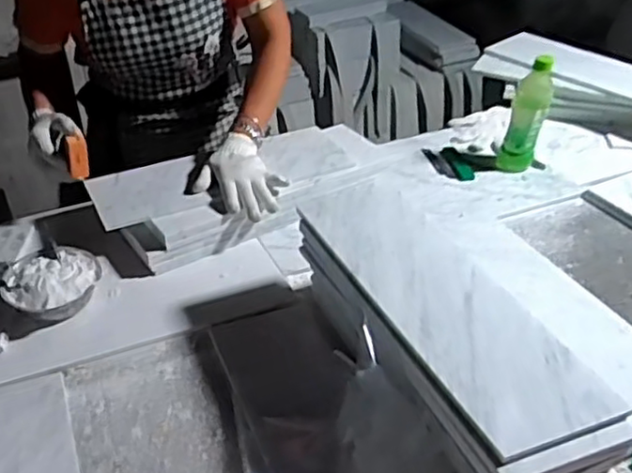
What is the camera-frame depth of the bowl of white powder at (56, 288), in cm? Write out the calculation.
Edges: (0, 280), (99, 280)
Physical size across the view ~ 15.5 cm
Size in the image = 99 - 0 = 99 px
Focal length ~ 660 px
Distance = focal length * physical size / size in the image = 660 * 15.5 / 99 = 103.3 cm
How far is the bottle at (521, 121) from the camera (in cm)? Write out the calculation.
Edges: (544, 54), (511, 173)
Physical size across the view ~ 22.5 cm
Size in the image = sqrt((544 - 511)**2 + (173 - 54)**2) = 123 px
Distance = focal length * physical size / size in the image = 660 * 22.5 / 123 = 120.7 cm
